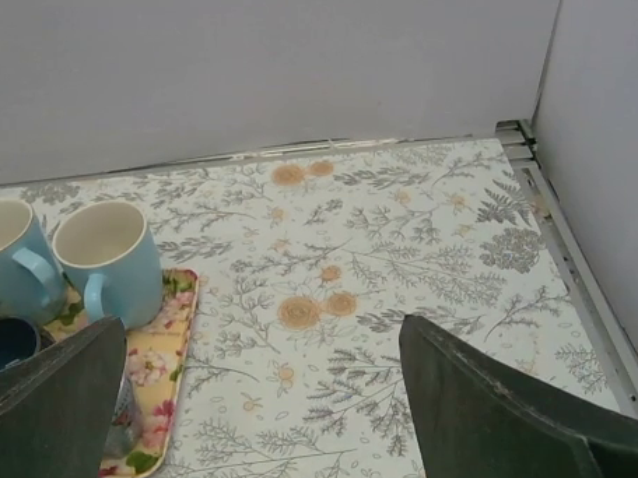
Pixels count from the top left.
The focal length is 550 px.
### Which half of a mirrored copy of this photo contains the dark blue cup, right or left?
right

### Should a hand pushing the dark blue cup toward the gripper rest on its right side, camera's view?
no

